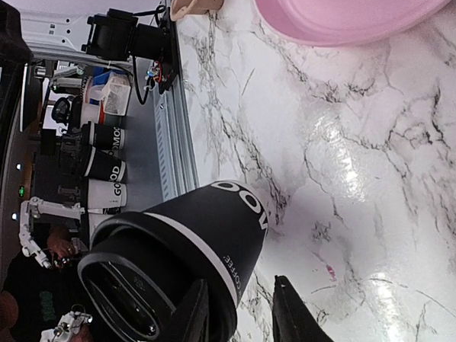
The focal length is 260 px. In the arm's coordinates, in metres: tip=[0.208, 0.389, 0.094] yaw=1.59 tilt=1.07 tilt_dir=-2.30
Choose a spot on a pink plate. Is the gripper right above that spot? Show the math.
Pink plate: pixel (317, 11)
Spot straight below the gripper: (350, 256)
Error right in the picture: about 0.001 m
Error up in the picture: about 0.170 m
Picture right, in the arm's axes = (cos(yaw), sin(yaw)) = (cos(1.59), sin(1.59)) = (-0.019, 1.000)
Picture up, in the arm's axes = (-sin(yaw), cos(yaw)) = (-1.000, -0.019)
Move = error right * picture right + error up * picture up = 0.001 * (-0.019, 1.000) + 0.170 * (-1.000, -0.019) = (-0.170, -0.002) m
New position = tip + move = (0.208, 0.389) + (-0.170, -0.002) = (0.038, 0.387) m
Length of the move = sqrt((-0.170)^2 + (-0.002)^2) = 0.170 m
Lined up (within 0.02 m)? 0.170 >= 0.02, so no
